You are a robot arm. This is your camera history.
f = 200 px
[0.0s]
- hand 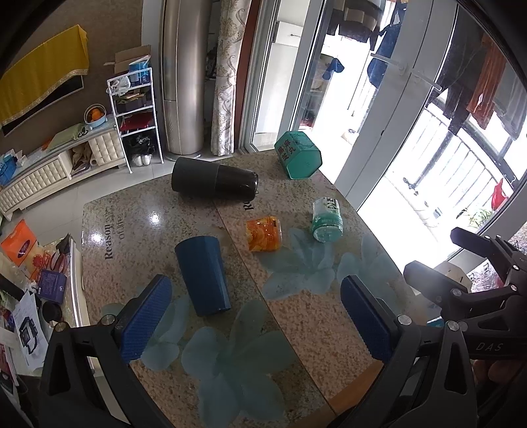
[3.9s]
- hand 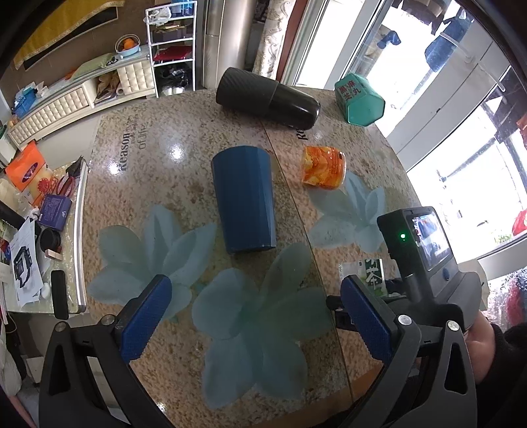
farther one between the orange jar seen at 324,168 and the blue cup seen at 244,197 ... the orange jar
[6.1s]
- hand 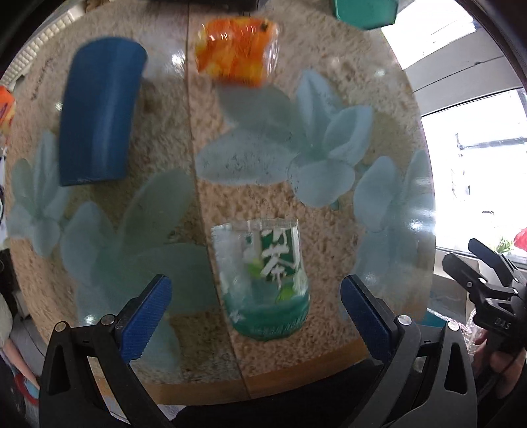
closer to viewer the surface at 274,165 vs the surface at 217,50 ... the surface at 217,50
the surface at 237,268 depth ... 12.0cm
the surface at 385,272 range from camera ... 21.2cm
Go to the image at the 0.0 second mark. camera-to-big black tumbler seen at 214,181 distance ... 39.3cm
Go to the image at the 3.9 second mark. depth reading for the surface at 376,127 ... 42.9cm
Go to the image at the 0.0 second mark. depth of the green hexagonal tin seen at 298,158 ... 46.8cm
